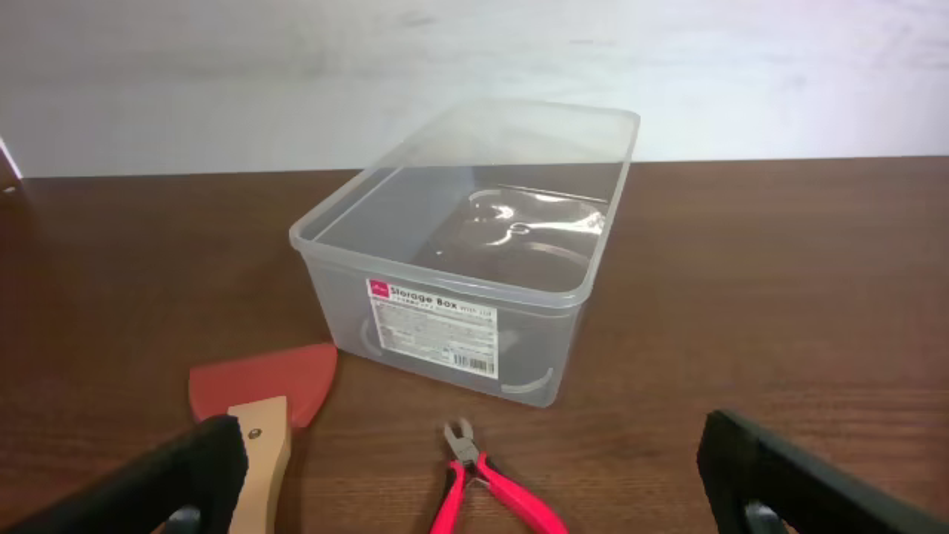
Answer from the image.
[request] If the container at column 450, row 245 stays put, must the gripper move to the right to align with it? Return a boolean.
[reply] False
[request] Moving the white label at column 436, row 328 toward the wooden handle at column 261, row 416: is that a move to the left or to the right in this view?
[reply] Left.
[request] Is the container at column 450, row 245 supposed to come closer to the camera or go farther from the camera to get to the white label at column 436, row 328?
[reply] Closer.
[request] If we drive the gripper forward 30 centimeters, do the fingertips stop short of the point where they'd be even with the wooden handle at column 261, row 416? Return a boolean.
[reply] False
